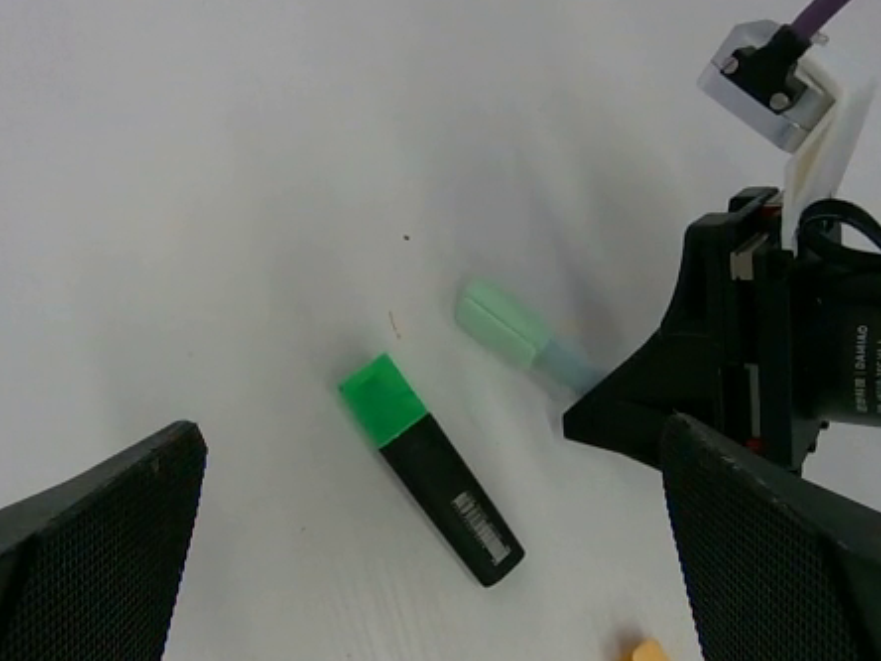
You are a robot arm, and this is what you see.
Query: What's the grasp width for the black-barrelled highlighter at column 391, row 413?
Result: 2.5 cm
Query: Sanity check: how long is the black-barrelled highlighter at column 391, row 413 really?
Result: 10.3 cm
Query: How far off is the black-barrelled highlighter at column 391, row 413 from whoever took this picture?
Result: 32.3 cm
